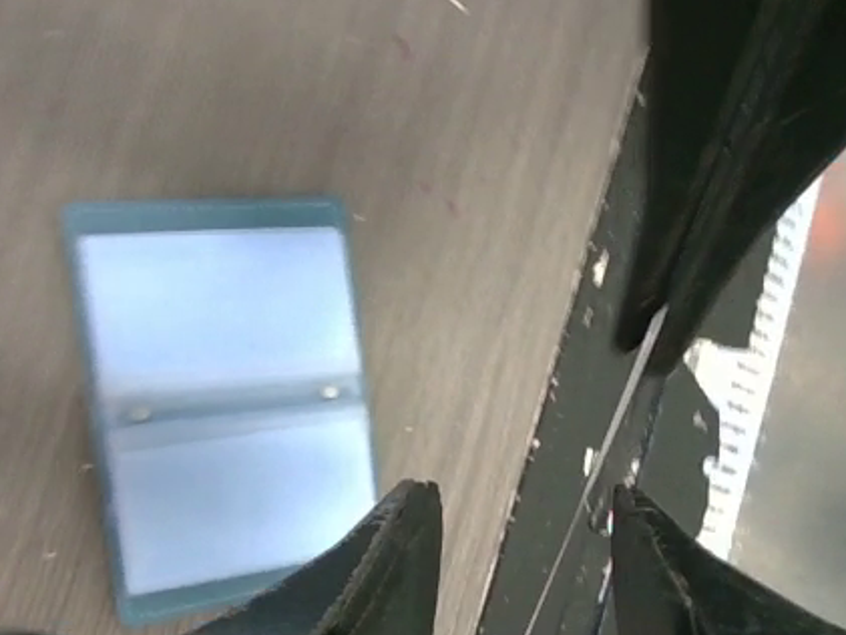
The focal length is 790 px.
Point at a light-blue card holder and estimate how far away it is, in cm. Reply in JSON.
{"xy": [228, 410], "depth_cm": 30.5}
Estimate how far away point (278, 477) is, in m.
0.313
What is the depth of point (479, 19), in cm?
36.1
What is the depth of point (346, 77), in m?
0.334
